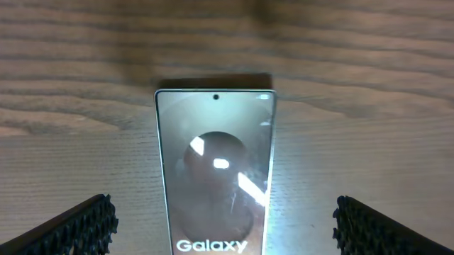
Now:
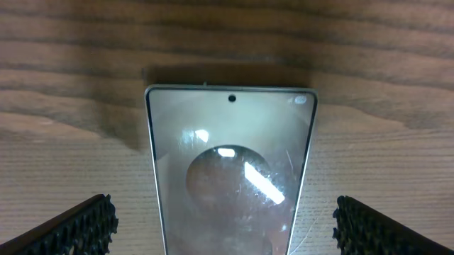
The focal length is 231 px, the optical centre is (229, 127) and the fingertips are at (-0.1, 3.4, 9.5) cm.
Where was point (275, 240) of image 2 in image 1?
[254, 209]
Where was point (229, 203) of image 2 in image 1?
[217, 178]
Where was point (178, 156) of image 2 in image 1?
[178, 141]
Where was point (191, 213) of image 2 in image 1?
[188, 187]
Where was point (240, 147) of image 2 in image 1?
[223, 133]
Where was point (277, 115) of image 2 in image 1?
[248, 108]
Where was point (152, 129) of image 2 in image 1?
[159, 120]
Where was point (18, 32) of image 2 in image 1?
[65, 54]
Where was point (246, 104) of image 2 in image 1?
[226, 101]
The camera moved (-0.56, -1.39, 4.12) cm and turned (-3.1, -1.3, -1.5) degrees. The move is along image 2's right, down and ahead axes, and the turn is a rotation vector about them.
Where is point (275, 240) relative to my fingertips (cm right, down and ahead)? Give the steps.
Same point in image 1: (254, 209)
Lens distortion: small
Corrected for the turn = (254, 209) rotated by (3.1, 1.3, 1.5) degrees = (257, 196)
Disparity in y = 196 − 240 = -44 px
Pixels from centre = 196 − 127 = 69 px
Depth = (focal length × move down − pixels from centre × move ahead) ÷ disparity = (231 × (-1.39) − 69 × 4.12) ÷ (-44) = (-321.09 − 284.28) ÷ (-44) = -605.37 ÷ (-44) = 13.8 cm
Right of the camera = (x − centre x) × depth ÷ focal length = (275 − 229) × 13.8 ÷ 231 = 2.7 cm
Down from the camera = (y − centre y) × depth ÷ focal length = (240 − 127) × 13.8 ÷ 231 = 6.8 cm
Offset = (right, down, depth) − fingertips = (2.7, 6.8, 13.8) − (-0.1, 3.4, 9.5) = (2.8, 3.4, 4.3) cm
Between the fingers? no
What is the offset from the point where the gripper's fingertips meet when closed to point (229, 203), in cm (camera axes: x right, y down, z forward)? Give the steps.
Same point in image 1: (217, 178)
Lens distortion: small
Corrected for the turn = (217, 178) rotated by (3.1, 1.3, 1.5) degrees = (221, 165)
Disparity in y = 165 − 203 = -38 px
Pixels from centre = 165 − 127 = 38 px
Depth = (focal length × move down − pixels from centre × move ahead) ÷ disparity = (231 × (-1.39) − 38 × 4.12) ÷ (-38) = (-321.09 − 156.56) ÷ (-38) = -477.65 ÷ (-38) = 12.6 cm
Right of the camera = (x − centre x) × depth ÷ focal length = (229 − 229) × 12.6 ÷ 231 = 0.0 cm
Down from the camera = (y − centre y) × depth ÷ focal length = (203 − 127) × 12.6 ÷ 231 = 4.1 cm
Offset = (right, down, depth) − fingertips = (0.0, 4.1, 12.6) − (-0.1, 3.4, 9.5) = (0.1, 0.7, 3.1) cm
Between the fingers? no
